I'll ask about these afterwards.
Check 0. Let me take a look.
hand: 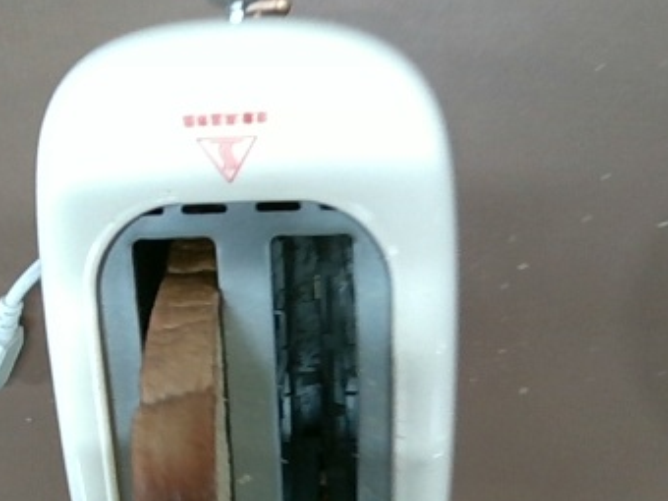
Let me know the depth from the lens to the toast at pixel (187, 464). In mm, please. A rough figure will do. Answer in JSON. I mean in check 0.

{"result_mm": 170}

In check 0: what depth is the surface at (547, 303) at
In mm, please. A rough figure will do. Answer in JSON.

{"result_mm": 400}

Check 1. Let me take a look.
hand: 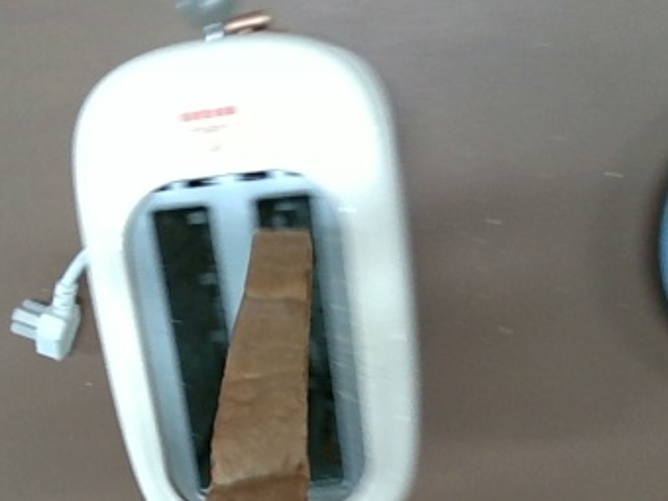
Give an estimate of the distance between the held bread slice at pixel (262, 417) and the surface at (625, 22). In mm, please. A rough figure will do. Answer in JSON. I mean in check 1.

{"result_mm": 361}

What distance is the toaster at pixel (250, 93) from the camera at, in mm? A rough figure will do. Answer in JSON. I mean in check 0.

{"result_mm": 215}

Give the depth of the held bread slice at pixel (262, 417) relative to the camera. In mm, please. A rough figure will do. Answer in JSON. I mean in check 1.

{"result_mm": 162}

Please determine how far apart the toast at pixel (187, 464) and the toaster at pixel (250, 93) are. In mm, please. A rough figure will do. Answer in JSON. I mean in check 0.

{"result_mm": 104}

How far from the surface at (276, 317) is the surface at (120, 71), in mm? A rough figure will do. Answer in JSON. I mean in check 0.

{"result_mm": 85}

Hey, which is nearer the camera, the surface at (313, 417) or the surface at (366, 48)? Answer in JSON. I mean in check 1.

{"result": "surface at (313, 417)"}

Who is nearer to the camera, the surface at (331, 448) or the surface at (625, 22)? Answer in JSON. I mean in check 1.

{"result": "surface at (331, 448)"}

